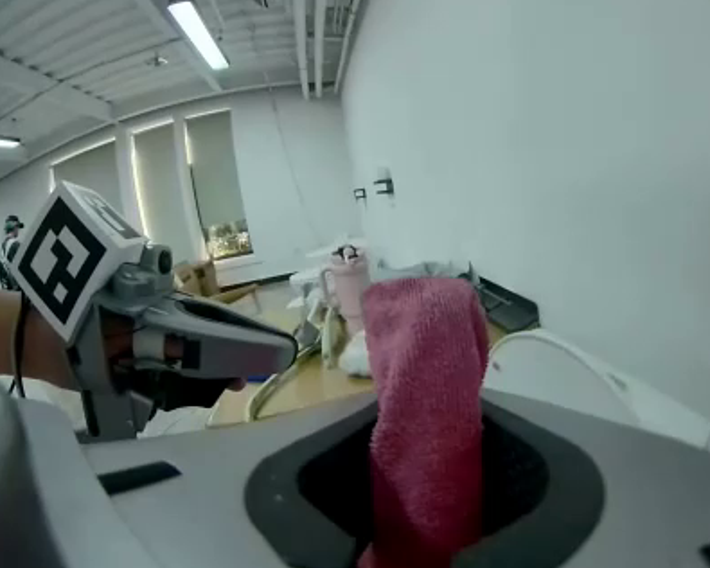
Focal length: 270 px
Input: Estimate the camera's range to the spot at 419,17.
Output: 0.83 m
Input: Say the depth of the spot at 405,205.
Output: 1.59 m
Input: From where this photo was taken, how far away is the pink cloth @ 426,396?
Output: 0.07 m
